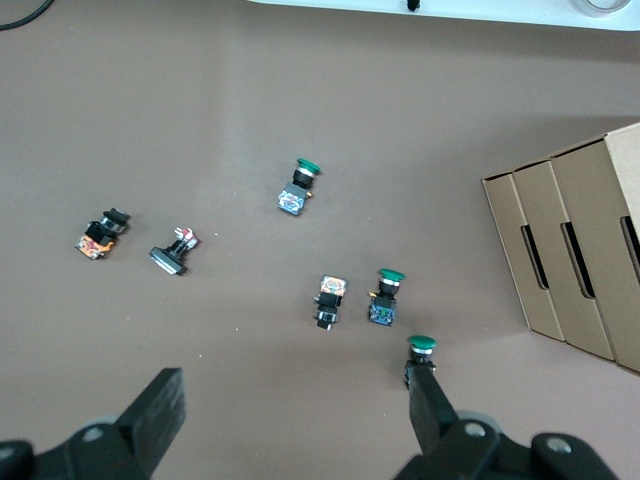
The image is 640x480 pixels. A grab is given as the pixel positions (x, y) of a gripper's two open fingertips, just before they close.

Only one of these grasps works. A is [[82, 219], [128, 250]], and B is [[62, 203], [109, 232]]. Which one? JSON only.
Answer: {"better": "A", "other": "finger_hits_object"}

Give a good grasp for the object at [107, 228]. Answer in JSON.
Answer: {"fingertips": [[84, 218], [126, 250]]}

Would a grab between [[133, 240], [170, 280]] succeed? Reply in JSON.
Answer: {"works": false, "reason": "slips"}

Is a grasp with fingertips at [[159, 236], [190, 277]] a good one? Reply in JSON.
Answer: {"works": true}

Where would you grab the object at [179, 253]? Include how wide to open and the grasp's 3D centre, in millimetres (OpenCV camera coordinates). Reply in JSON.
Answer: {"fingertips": [[170, 238], [197, 268]], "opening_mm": 60, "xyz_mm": [-204, 18, 570]}

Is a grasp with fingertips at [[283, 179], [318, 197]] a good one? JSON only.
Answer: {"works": true}

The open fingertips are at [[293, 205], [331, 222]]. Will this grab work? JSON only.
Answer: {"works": false, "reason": "finger_hits_object"}

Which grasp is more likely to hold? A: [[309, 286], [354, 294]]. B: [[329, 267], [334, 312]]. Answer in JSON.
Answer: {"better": "A", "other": "finger_hits_object"}

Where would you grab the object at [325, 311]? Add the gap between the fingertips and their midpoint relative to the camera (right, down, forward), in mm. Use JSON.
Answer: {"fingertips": [[309, 297], [346, 305]], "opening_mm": 56, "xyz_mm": [8, 89, 575]}

